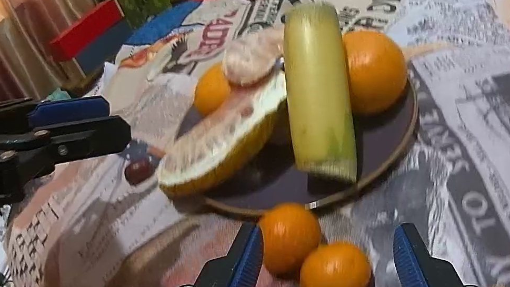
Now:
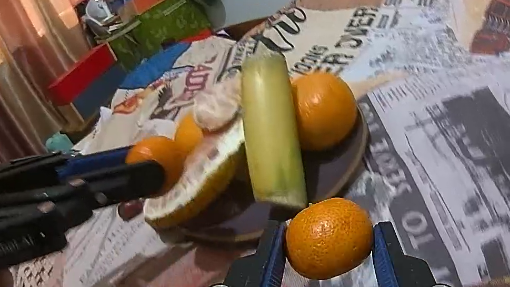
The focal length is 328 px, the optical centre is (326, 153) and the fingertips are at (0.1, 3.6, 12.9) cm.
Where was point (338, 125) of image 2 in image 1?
[388, 89]
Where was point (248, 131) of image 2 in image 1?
[292, 88]
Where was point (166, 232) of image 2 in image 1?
[183, 201]
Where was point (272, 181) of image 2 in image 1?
[322, 147]
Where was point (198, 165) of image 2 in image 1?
[228, 123]
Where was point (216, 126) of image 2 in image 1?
[250, 80]
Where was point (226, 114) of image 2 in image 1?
[262, 68]
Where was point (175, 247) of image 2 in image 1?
[192, 219]
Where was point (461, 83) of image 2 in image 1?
[509, 61]
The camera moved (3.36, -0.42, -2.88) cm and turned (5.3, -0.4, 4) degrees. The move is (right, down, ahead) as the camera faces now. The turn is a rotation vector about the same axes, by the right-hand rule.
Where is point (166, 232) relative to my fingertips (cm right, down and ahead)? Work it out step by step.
Match in image 1: (183, 201)
Lens distortion: too large to triangulate
Depth ~ 24.4 cm
Right of the camera ~ -13.3 cm
Down from the camera ~ 6.6 cm
Offset = (right, down, depth) - fingertips = (-13.3, 6.6, 24.4) - (0.1, 3.6, 12.9) = (-13.4, 3.0, 11.5) cm
Between the fingers? no
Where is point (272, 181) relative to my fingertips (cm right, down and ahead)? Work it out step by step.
Match in image 1: (322, 147)
Lens distortion: small
Corrected for the turn = (322, 147) rotated by (-5.3, 0.4, -4) degrees = (325, 178)
Disparity in x = 325 - 272 = 53 px
Pixels from centre = 325 - 326 = -1 px
Depth = (focal length * move right - pixels from centre * move ahead) / disparity = (328 * 3.36 - (-1) * (-2.88)) / 53 = (1102.08 - 2.88) / 53 = 1099.2 / 53 = 20.7 cm
Right of the camera = (x - centre x) * depth / focal length = (272 - 326) * 20.7 / 328 = -3.4 cm
Down from the camera = (y - centre y) * depth / focal length = (181 - 153) * 20.7 / 328 = 1.8 cm
Offset = (right, down, depth) - fingertips = (-3.4, 1.8, 20.7) - (0.1, 3.6, 12.9) = (-3.5, -1.8, 7.8) cm
Between the fingers? no
